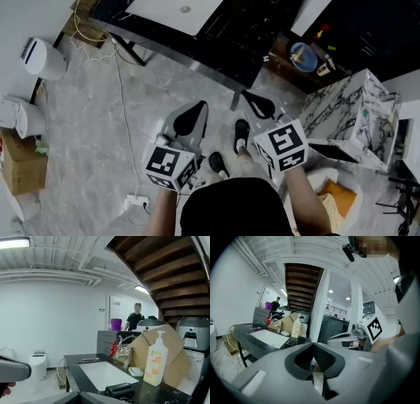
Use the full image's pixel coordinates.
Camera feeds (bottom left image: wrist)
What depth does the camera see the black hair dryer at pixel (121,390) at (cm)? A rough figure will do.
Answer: 31
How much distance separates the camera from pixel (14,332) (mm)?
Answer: 1761
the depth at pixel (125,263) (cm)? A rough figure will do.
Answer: 198
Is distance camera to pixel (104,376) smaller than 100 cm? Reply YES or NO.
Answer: YES
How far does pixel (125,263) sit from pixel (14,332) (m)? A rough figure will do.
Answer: 2.98
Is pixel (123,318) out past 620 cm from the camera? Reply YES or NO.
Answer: NO
